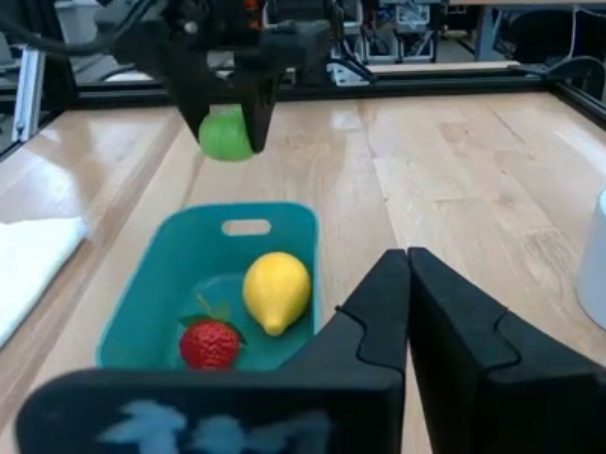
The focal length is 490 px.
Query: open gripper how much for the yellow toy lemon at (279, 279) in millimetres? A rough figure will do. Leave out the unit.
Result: 44
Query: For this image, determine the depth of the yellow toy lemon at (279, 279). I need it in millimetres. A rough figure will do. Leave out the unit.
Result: 303
